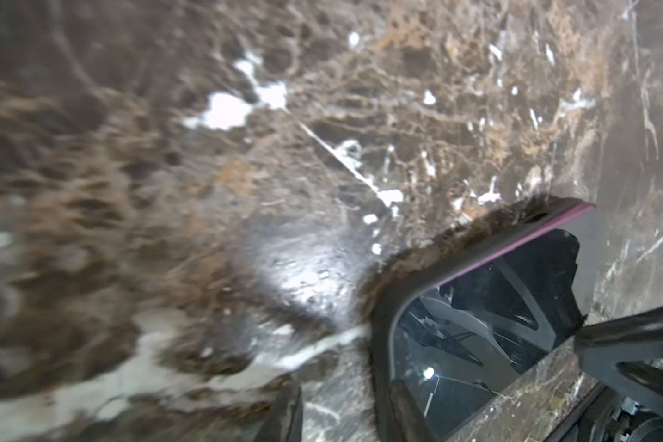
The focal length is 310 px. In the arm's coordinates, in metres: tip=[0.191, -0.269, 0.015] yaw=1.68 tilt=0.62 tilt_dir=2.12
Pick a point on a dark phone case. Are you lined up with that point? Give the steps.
Dark phone case: pixel (381, 316)
Going straight down, the gripper lands at: (321, 382)
Offset right in the picture ≈ 0.021 m
Offset up in the picture ≈ 0.019 m
Picture right, in the arm's axes = (cos(yaw), sin(yaw)) = (cos(1.68), sin(1.68)) = (-0.109, 0.994)
Picture up, in the arm's axes = (-sin(yaw), cos(yaw)) = (-0.994, -0.109)
Move = offset right × picture right + offset up × picture up = 0.021 × (-0.109, 0.994) + 0.019 × (-0.994, -0.109) = (-0.021, 0.019) m
New position = tip + move = (0.191, -0.269) + (-0.021, 0.019) = (0.170, -0.250) m
Distance to move = √((-0.021)² + 0.019²) = 0.028 m
Lined up (within 0.02 m)? 0.028 ≥ 0.02, so no
